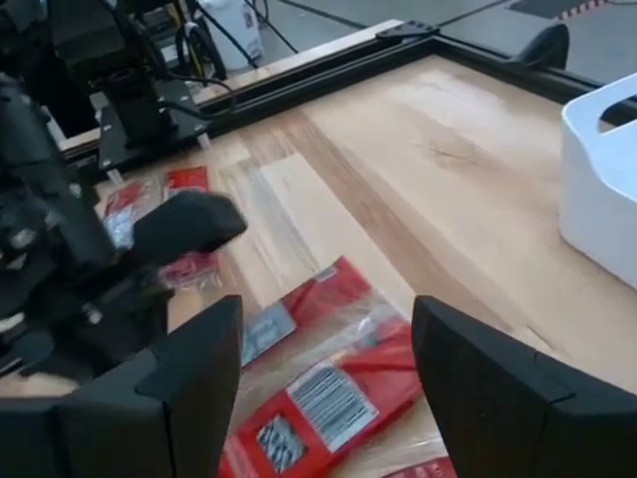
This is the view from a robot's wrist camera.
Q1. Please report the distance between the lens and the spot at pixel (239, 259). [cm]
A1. 32.7 centimeters

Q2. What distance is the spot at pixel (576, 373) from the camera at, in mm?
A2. 69 millimeters

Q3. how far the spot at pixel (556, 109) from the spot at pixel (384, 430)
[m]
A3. 0.331 meters

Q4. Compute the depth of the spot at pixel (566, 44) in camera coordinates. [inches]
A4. 17.4 inches

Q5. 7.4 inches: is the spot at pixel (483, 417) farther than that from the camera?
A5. no

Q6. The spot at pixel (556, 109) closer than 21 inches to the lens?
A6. yes

